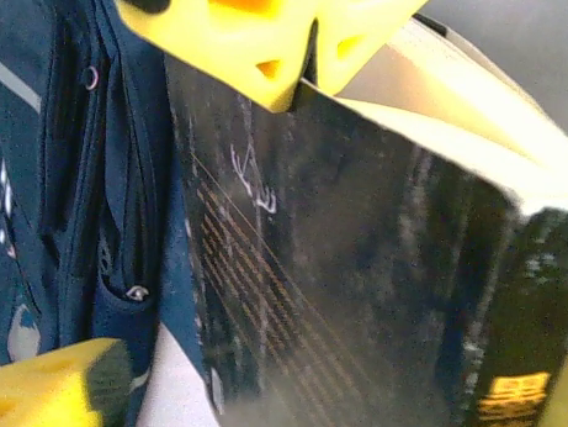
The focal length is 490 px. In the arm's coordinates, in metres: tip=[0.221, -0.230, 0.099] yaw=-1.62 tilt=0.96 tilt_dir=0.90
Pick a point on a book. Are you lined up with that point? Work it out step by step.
Book: at (387, 294)
Spot straight below the gripper: (315, 357)
Offset right in the image: about 0.026 m
Offset up in the image: about 0.017 m
Image right, in the arm's axes = (cos(yaw), sin(yaw)) = (cos(-1.62), sin(-1.62)) = (-0.049, -0.999)
Image up, in the arm's axes = (-sin(yaw), cos(yaw)) = (0.999, -0.049)
Move = offset right * image right + offset up * image up = 0.026 * (-0.049, -0.999) + 0.017 * (0.999, -0.049) = (0.016, -0.027) m
Target = tip + move = (0.221, -0.230) + (0.016, -0.027) = (0.237, -0.257) m
Length of the move = sqrt(0.016^2 + (-0.027)^2) = 0.031 m
Lined up (within 0.02 m)? 0.031 >= 0.02, so no
